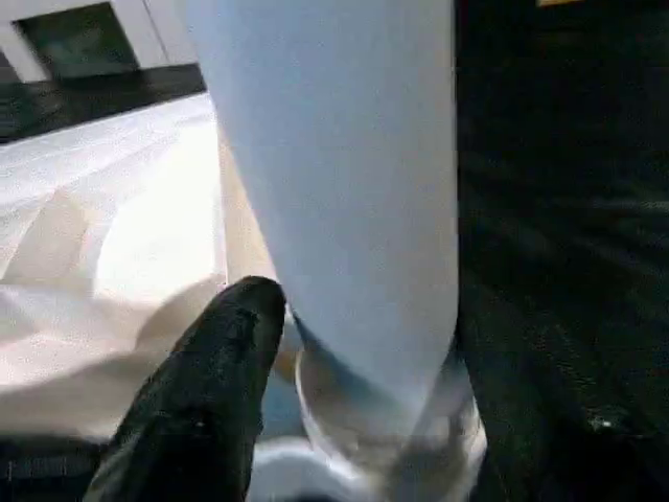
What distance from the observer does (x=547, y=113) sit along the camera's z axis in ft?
1.03

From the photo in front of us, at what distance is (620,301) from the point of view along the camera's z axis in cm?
17.6

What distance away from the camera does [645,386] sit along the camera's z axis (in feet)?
0.49

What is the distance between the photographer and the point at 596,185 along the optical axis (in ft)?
0.78

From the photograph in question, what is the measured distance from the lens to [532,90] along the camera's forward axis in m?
0.35

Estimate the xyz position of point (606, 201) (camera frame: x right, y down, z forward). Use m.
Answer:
(0.150, -0.030, 0.225)

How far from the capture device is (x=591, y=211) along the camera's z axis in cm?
22.1

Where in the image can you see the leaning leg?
[345,188]

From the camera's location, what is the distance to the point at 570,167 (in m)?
0.25

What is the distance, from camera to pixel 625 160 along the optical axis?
250 mm
